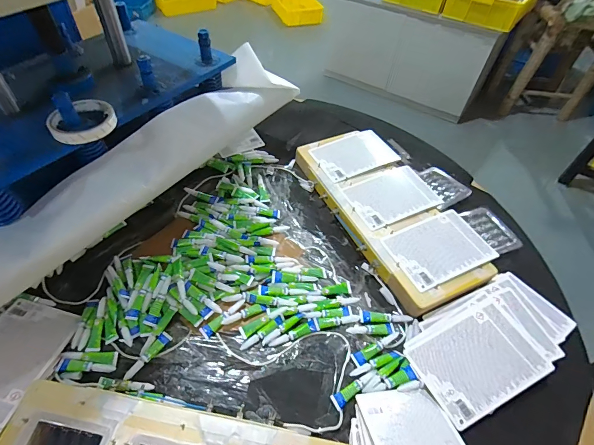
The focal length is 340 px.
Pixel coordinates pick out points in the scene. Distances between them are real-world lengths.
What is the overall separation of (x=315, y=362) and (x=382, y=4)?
224.2 centimetres

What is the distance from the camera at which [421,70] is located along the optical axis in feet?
7.341

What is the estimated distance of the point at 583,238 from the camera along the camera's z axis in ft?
6.144

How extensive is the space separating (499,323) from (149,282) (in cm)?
55.4

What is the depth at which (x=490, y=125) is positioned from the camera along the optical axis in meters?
2.298

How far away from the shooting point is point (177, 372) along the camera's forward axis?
0.491 metres

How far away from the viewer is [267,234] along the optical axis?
645 mm

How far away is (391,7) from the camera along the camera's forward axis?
2.098m

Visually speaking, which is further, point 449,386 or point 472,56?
point 472,56

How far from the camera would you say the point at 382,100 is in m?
2.500

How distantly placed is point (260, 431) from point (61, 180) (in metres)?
0.436

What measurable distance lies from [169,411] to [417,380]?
0.342m

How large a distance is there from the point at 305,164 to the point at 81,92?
1.455ft

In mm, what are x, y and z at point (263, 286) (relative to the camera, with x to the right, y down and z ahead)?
(-58, 108, 574)

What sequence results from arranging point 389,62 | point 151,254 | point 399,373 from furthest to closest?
point 389,62, point 151,254, point 399,373

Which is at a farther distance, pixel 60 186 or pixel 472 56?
pixel 472 56

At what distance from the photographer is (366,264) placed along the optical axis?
625 mm

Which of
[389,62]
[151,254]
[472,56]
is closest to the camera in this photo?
[151,254]

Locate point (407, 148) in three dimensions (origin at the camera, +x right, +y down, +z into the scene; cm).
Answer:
(26.7, -18.1, 86.7)

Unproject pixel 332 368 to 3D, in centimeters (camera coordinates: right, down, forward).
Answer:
(5.1, 21.8, 51.5)

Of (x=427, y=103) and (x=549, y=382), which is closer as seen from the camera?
(x=549, y=382)

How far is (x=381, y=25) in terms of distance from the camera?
2192mm

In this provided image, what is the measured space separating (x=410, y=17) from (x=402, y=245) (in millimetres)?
1973
